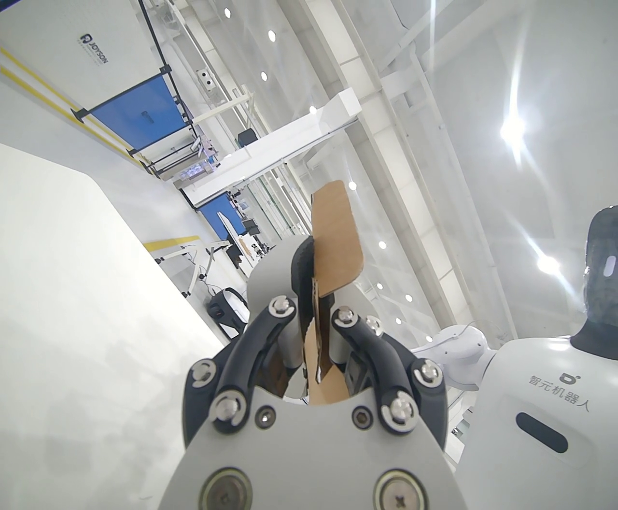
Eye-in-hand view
The estimated depth of the spot at pixel (525, 89) from the camera is 7 feet.
The spot at pixel (426, 325) lies at roughly 20 feet from the camera.
The z-distance from the camera to the spot at pixel (288, 79) is 15 feet.
The distance separating the spot at pixel (401, 85) and the spot at pixel (525, 89) is roughly 5 feet.
The camera is separated from the spot at pixel (503, 49) by 7 feet.
In camera coordinates, the spot at pixel (401, 85) has a depth of 11 feet.
The direct distance between the spot at pixel (369, 84) and the spot at pixel (288, 79) works out to 6 feet.
